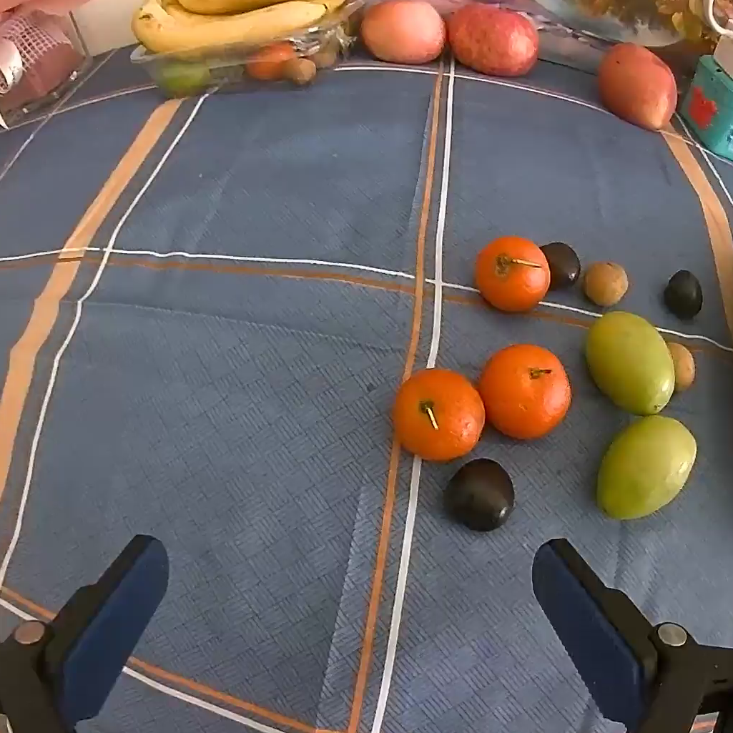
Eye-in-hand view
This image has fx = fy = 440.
Nudge the dark round fruit @ x=480, y=492 a little rightward in the picture: are the green fruit @ x=646, y=466 and the dark round fruit @ x=480, y=492 then further apart or closer together?
Closer together
Which side of the dark round fruit @ x=480, y=492 is the inner side, facing the green fruit @ x=646, y=466, in the image, right or left?
Right
